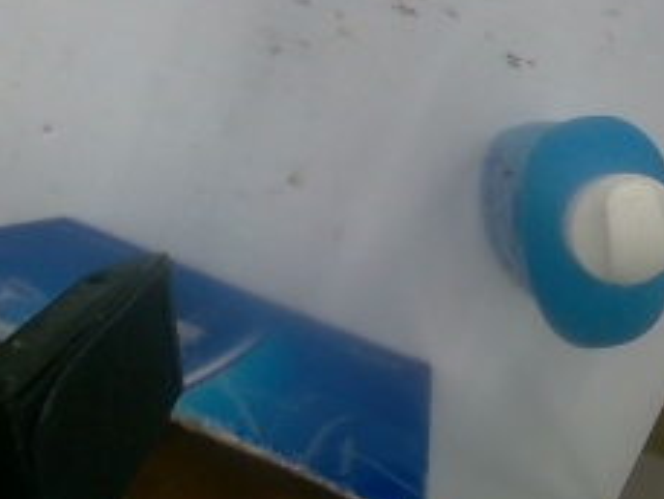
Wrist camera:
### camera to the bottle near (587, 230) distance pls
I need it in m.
0.18m or so.

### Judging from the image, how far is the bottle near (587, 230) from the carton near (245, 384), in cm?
Estimated: 16cm.

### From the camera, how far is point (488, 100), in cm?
Somewhere near 36cm.

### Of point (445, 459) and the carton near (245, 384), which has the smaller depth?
Going with the carton near (245, 384).

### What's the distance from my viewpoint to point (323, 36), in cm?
Depth: 37cm.

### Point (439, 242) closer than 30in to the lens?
yes

